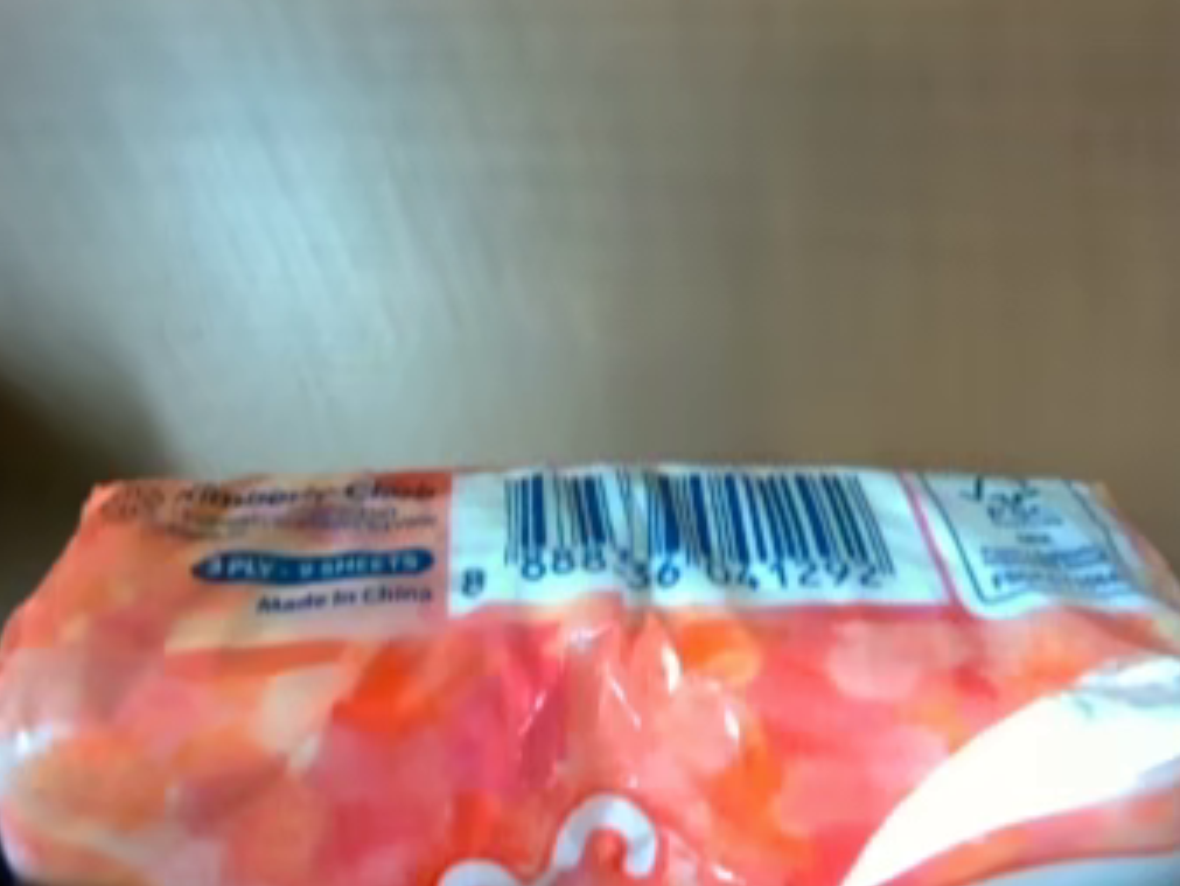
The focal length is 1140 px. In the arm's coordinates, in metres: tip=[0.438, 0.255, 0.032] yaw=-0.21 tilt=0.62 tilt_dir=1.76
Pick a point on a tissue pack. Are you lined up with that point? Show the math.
Tissue pack: at (597, 723)
Where the gripper would land, going straight down: (599, 711)
Error right in the image ≈ 0.010 m
Error up in the image ≈ 0.007 m
Image right, in the arm's axes = (cos(yaw), sin(yaw)) = (cos(-0.21), sin(-0.21)) = (0.978, -0.208)
Image up, in the arm's axes = (-sin(yaw), cos(yaw)) = (0.208, 0.978)
Move = error right × image right + error up × image up = 0.010 × (0.978, -0.208) + 0.007 × (0.208, 0.978) = (0.011, 0.005) m
New position = tip + move = (0.438, 0.255) + (0.011, 0.005) = (0.449, 0.260) m
Length of the move = √(0.011² + 0.005²) = 0.012 m
Lined up (within 0.02 m)? 0.012 < 0.02, so yes
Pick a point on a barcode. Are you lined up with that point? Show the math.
Barcode: at (684, 530)
Where the gripper would land, going straight down: (599, 711)
Error right in the image ≈ 0.013 m
Error up in the image ≈ 0.017 m
Image right, in the arm's axes = (cos(yaw), sin(yaw)) = (cos(-0.21), sin(-0.21)) = (0.978, -0.208)
Image up, in the arm's axes = (-sin(yaw), cos(yaw)) = (0.208, 0.978)
Move = error right × image right + error up × image up = 0.013 × (0.978, -0.208) + 0.017 × (0.208, 0.978) = (0.016, 0.014) m
New position = tip + move = (0.438, 0.255) + (0.016, 0.014) = (0.454, 0.269) m
Length of the move = √(0.016² + 0.014²) = 0.021 m
Lined up (within 0.02 m)? 0.021 ≥ 0.02, so no
